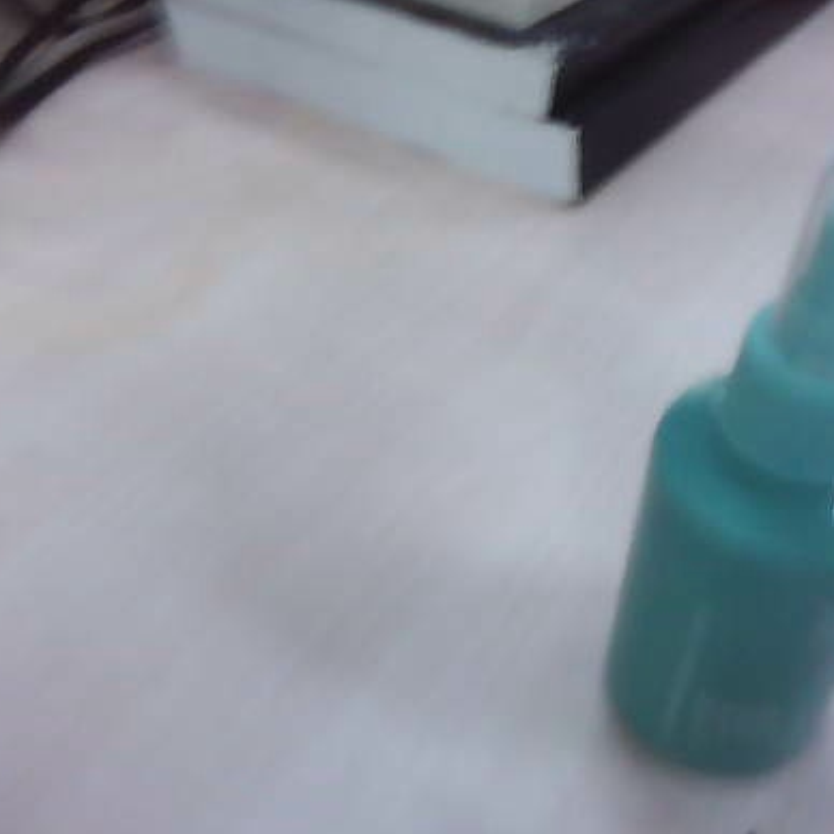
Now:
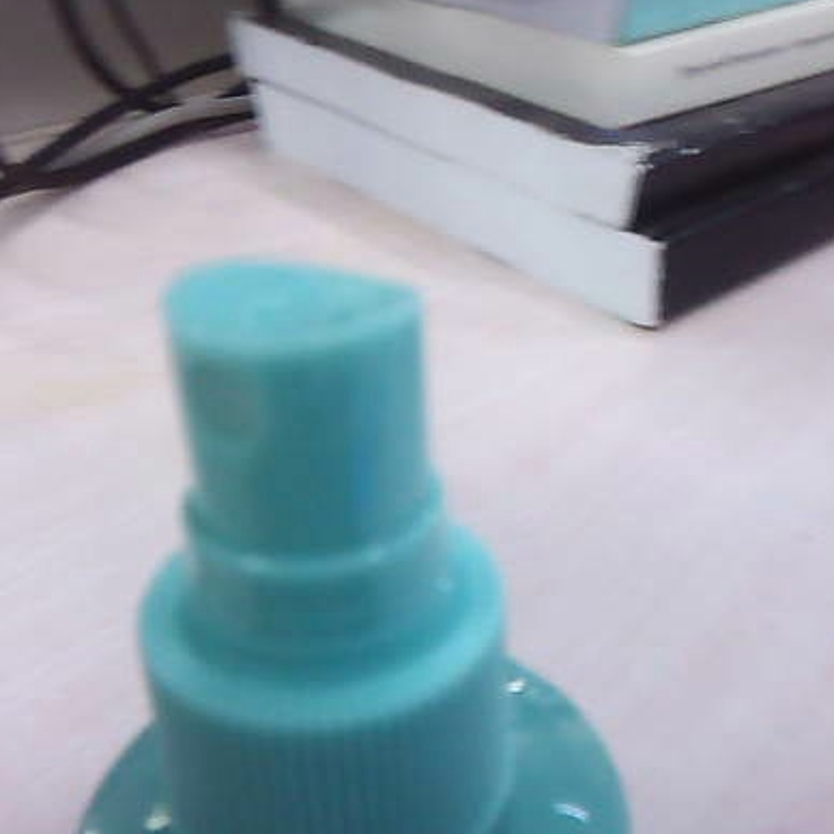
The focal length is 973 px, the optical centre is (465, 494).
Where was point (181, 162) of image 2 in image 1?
[101, 83]
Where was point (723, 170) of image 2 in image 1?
[616, 55]
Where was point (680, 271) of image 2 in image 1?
[591, 152]
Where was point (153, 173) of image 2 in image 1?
[80, 98]
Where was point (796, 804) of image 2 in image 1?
hidden
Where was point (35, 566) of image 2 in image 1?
[153, 472]
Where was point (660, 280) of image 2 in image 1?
[578, 162]
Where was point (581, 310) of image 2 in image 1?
[513, 193]
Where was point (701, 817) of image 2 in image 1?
hidden
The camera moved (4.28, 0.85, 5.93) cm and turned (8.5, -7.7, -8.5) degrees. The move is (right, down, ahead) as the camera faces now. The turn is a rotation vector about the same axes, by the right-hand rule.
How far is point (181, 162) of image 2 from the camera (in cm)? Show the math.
Same point in image 1: (101, 83)
Lens distortion: small
Without the rotation = (101, 83) rotated by (-8.5, 7.7, 8.5) degrees = (306, 220)
Disparity in x = 306 - 181 = 125 px
Pixels from centre = 306 - 465 = -159 px
Depth = (focal length * move right - pixels from centre * move ahead) / disparity = (973 * 4.28 - (-159) * 5.93) / 125 = (4164.44 - (-942.87)) / 125 = 5107.31 / 125 = 40.9 cm
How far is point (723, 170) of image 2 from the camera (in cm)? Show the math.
Same point in image 1: (616, 55)
Lens distortion: small
Without the rotation = (616, 55) rotated by (-8.5, 7.7, 8.5) degrees = (794, 243)
Disparity in y = 243 - 170 = 73 px
Pixels from centre = 243 - 494 = -251 px
Depth = (focal length * move down - pixels from centre * move ahead) / disparity = (973 * 0.85 - (-251) * 5.93) / 73 = (827.05 - (-1488.43)) / 73 = 2315.48 / 73 = 31.7 cm
